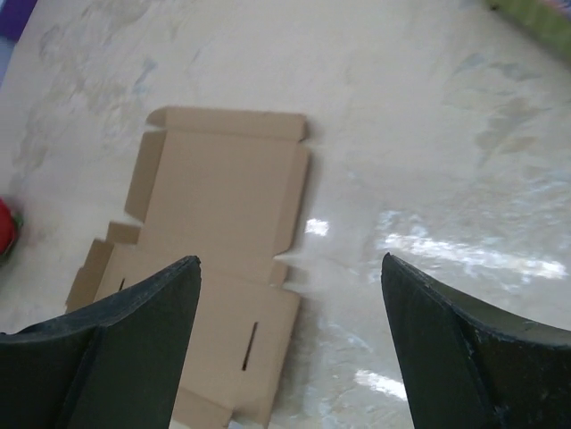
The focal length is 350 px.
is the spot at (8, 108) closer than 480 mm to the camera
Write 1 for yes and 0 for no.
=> 0
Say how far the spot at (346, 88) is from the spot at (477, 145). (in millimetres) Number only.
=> 149
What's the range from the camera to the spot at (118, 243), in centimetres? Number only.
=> 46.3
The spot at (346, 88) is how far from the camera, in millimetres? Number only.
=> 385
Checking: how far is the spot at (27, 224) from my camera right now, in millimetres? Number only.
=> 540
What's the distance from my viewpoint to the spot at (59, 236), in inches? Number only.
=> 20.0
